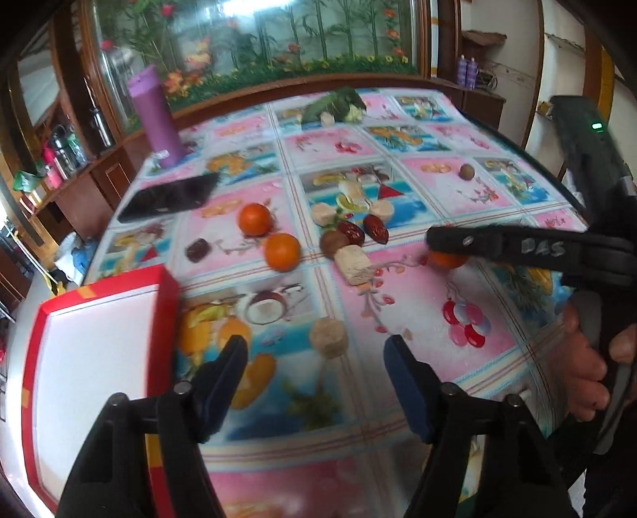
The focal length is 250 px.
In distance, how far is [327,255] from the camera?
0.20 m

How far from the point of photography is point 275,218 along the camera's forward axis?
0.826 ft

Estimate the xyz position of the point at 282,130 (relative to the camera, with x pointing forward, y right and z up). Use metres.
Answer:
(0.417, -0.064, 0.281)

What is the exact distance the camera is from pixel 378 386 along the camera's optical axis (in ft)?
0.47

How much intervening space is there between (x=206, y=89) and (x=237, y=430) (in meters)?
1.42

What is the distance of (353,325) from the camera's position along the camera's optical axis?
0.564 ft

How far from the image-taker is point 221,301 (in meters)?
0.20

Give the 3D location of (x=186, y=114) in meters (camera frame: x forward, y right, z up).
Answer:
(0.927, -0.657, 0.816)

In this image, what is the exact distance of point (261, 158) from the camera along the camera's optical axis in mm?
346

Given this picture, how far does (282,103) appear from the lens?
47.6cm

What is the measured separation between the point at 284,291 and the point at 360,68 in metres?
1.42

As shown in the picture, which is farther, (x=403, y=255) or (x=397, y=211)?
(x=397, y=211)

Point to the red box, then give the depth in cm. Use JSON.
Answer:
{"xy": [165, 302], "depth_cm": 16.1}

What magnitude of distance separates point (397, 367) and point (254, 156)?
36.9 cm

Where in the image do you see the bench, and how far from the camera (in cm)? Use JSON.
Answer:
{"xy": [457, 132], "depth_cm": 38.8}

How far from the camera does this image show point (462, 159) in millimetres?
311

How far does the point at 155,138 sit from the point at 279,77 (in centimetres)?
99.0

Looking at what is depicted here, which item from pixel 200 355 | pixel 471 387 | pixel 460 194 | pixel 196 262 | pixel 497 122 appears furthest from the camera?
pixel 497 122

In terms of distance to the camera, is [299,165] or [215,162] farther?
[215,162]
